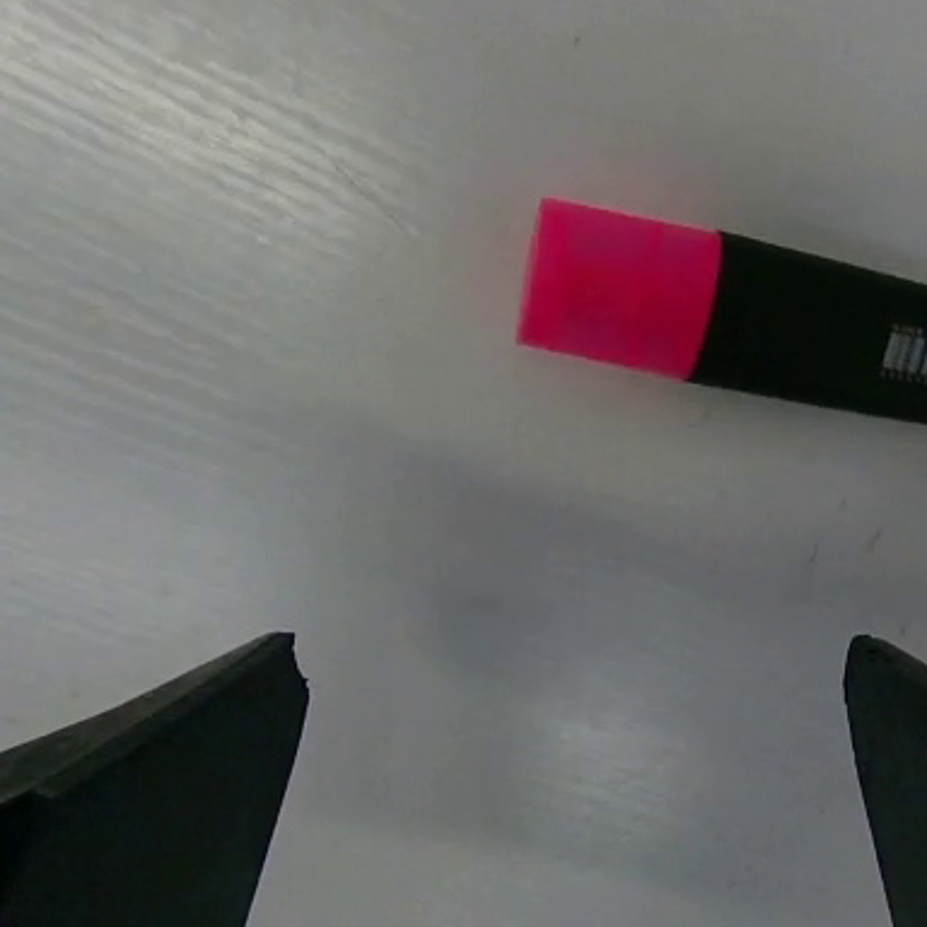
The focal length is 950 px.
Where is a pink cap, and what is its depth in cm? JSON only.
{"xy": [621, 288], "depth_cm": 16.5}
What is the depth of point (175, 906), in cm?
10.7
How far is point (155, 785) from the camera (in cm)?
10.3
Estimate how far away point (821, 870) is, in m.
0.227
